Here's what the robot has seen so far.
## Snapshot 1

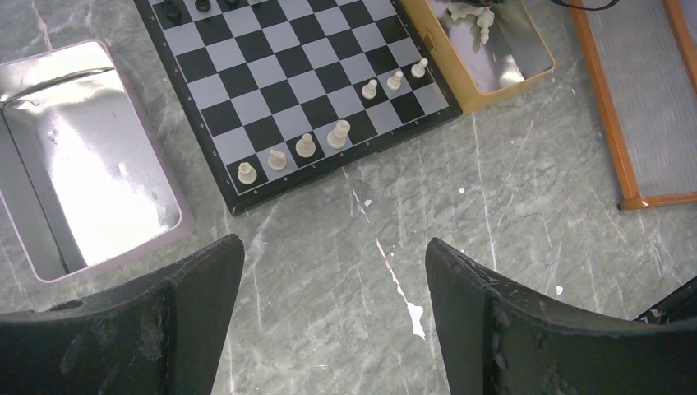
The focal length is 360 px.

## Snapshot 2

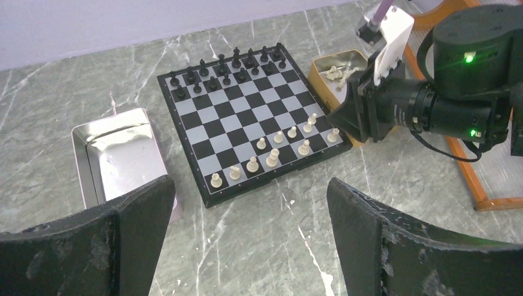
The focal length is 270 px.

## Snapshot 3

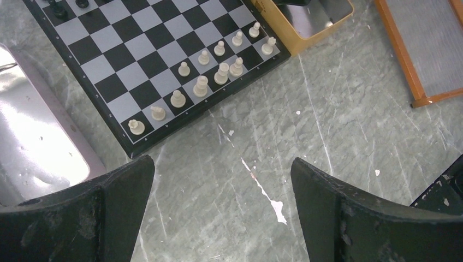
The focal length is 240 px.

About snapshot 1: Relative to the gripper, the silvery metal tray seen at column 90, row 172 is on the left.
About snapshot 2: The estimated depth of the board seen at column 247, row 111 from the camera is 50.0 cm.
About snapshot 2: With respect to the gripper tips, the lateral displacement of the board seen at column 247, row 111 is 2.3 cm left.
